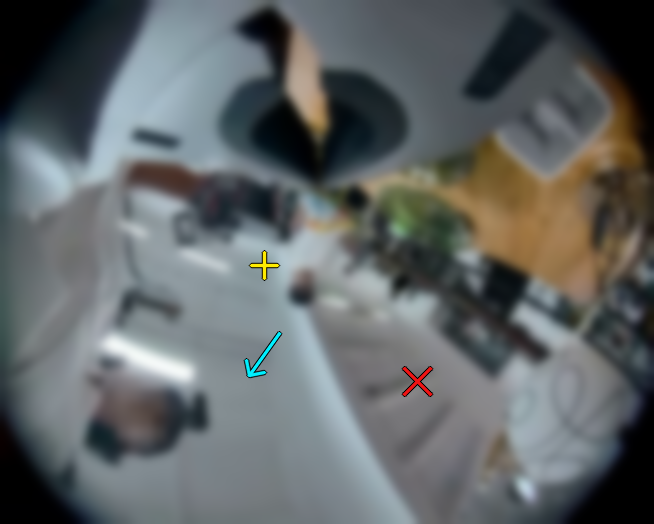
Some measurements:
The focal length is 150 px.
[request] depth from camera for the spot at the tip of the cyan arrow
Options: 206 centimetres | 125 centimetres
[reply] 206 centimetres
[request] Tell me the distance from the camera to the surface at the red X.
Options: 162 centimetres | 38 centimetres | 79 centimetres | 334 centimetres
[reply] 334 centimetres
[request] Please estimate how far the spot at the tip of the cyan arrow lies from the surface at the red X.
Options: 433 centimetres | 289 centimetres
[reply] 433 centimetres
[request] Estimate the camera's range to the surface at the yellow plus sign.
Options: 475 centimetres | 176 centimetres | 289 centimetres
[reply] 475 centimetres
